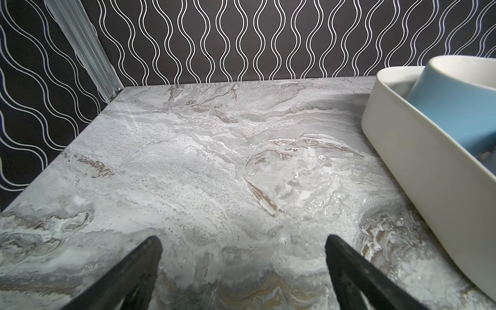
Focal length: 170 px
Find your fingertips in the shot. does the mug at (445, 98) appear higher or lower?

Higher

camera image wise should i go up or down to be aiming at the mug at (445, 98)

Up

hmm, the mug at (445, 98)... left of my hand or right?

Right

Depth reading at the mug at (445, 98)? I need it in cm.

16.0 cm

